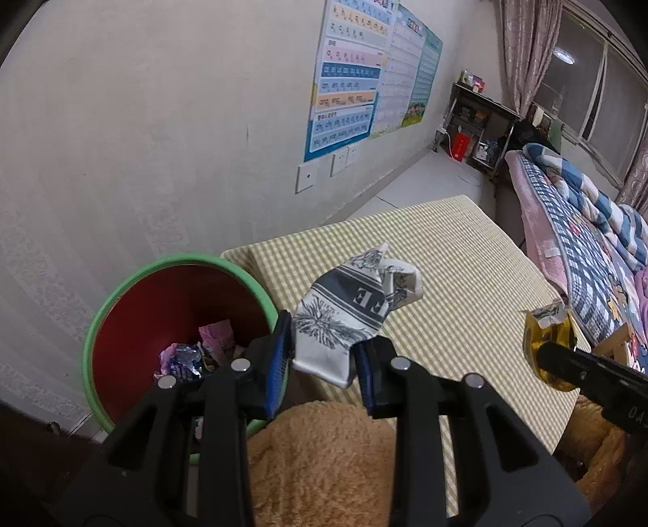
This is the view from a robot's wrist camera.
- depth to the crumpled white-grey wrapper located at (352, 312) (cm): 10.3
- point (323, 408) vs point (279, 256) farther: point (279, 256)
- point (481, 342) camera distance (cm): 28.9
